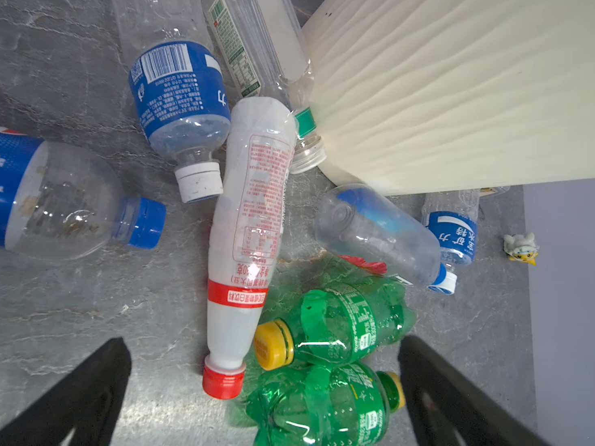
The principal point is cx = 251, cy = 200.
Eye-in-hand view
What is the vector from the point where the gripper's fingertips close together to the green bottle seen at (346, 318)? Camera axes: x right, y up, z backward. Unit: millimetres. (72, -39, -127)
